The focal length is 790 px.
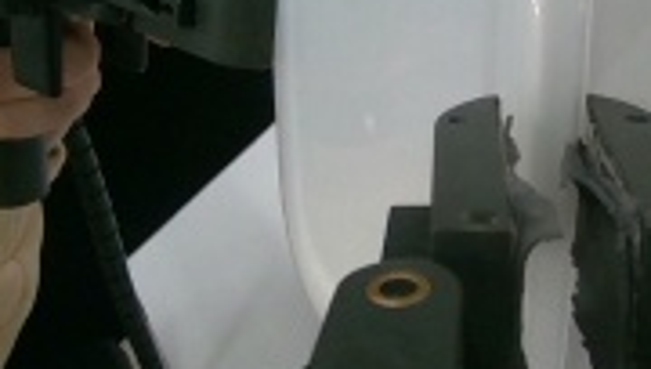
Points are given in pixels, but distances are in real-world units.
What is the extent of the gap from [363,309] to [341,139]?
0.413 ft

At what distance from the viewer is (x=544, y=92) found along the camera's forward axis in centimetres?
10.7

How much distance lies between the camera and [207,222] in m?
0.58

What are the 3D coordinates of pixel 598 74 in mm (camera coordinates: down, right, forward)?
(-17, 43, 119)

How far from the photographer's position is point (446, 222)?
77 mm

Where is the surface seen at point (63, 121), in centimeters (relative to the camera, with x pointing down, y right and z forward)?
(-2.3, -8.8, 29.1)

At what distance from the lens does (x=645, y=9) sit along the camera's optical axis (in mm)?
120

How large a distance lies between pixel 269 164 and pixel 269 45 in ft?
1.22

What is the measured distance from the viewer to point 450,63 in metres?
0.15

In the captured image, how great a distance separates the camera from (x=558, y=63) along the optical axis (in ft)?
0.35

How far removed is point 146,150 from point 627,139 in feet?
3.83

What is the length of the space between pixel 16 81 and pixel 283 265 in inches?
11.05

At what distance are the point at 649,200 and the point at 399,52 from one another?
0.09 m

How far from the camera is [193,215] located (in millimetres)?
600

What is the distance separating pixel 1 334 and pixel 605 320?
1.080ft

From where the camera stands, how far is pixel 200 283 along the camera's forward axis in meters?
0.55

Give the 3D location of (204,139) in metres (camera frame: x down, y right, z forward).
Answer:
(-0.071, -0.177, 1.248)

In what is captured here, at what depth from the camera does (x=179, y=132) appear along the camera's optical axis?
122.3cm
